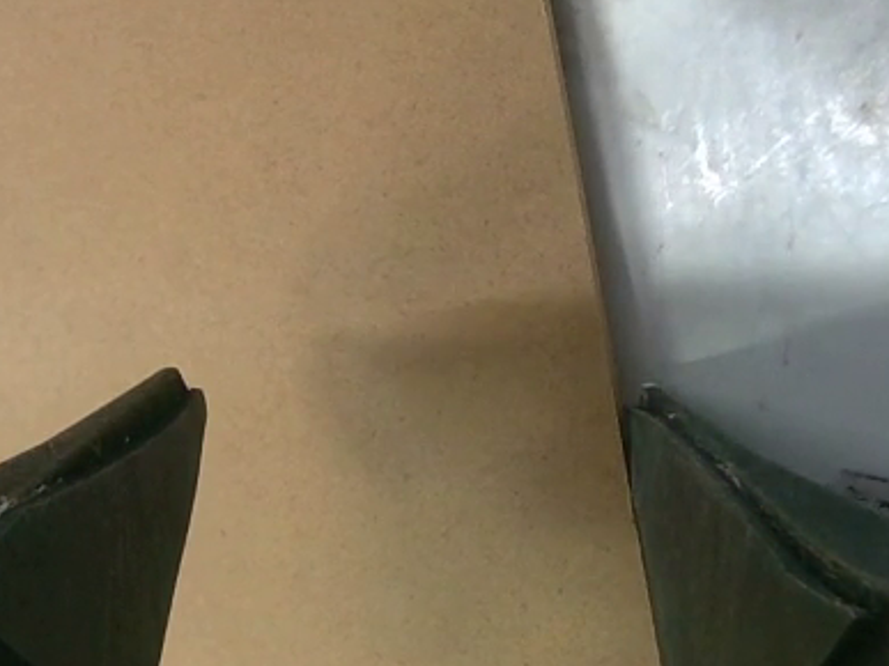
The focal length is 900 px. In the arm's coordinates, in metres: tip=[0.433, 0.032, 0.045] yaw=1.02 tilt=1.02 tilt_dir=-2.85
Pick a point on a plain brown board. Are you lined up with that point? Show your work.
Plain brown board: pixel (120, 67)
Going straight down, the gripper lands at: (505, 379)
Gap right in the image ≈ -0.090 m
Gap up in the image ≈ 0.055 m
Image right, in the arm's axes = (cos(yaw), sin(yaw)) = (cos(1.02), sin(1.02)) = (0.523, 0.852)
Image up, in the arm's axes = (-sin(yaw), cos(yaw)) = (-0.852, 0.523)
Move = gap right × image right + gap up × image up = -0.090 × (0.523, 0.852) + 0.055 × (-0.852, 0.523) = (-0.094, -0.048) m
Goal = tip + move = (0.433, 0.032) + (-0.094, -0.048) = (0.339, -0.016) m
Distance to move = √((-0.094)² + (-0.048)²) = 0.106 m
Lined up (within 0.02 m)? 0.106 ≥ 0.02, so no
